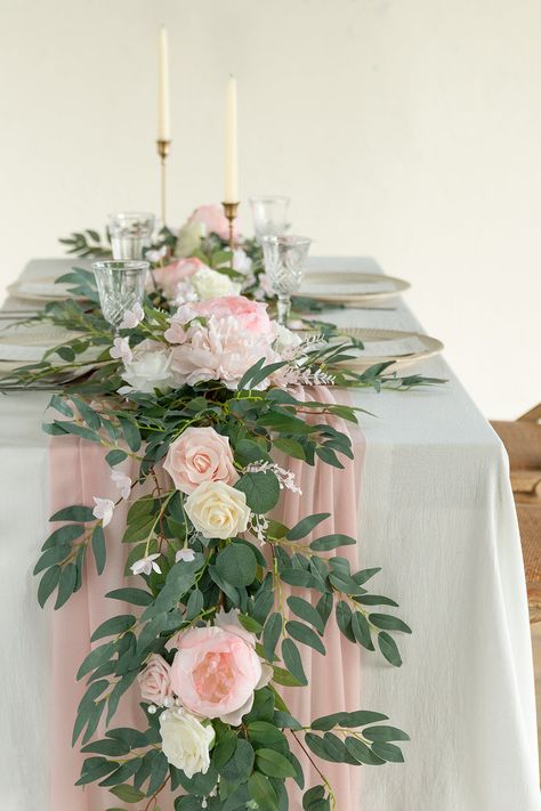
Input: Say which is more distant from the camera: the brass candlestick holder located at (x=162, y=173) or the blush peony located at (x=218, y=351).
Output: The brass candlestick holder is further away.
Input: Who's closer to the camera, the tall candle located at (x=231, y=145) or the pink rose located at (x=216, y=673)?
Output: The nearer one is the pink rose.
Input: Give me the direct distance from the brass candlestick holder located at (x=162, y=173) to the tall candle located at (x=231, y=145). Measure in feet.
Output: Looks like 2.3 ft.
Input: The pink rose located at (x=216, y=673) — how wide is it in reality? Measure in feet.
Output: 0.4 ft
